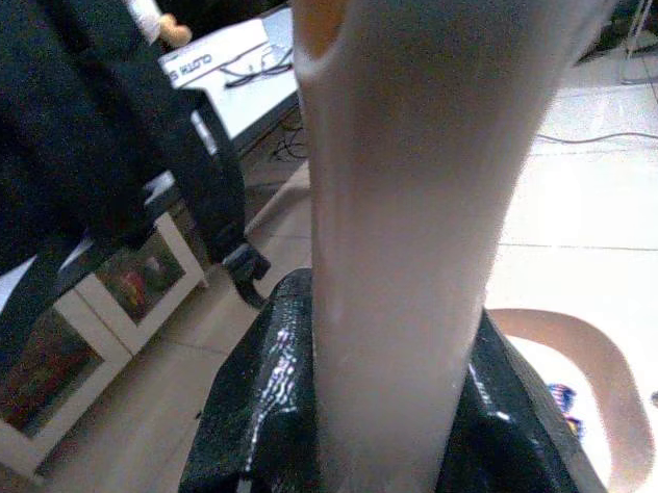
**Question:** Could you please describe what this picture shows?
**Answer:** The picture shows a long, pale, smooth object held close to the camera between dark gripper fingers, above a light tiled floor with a rounded brownish-pink object on the right, and with hanging straps, a cabinet with framed panels and a table with glasses on the left.

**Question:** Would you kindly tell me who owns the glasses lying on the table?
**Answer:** I'm sorry, but the photo can't show who owns the glasses.

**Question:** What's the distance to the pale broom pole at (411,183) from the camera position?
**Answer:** Roughly 5.1 cm.

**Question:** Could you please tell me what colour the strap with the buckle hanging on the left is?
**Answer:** The strap with the buckle is black.

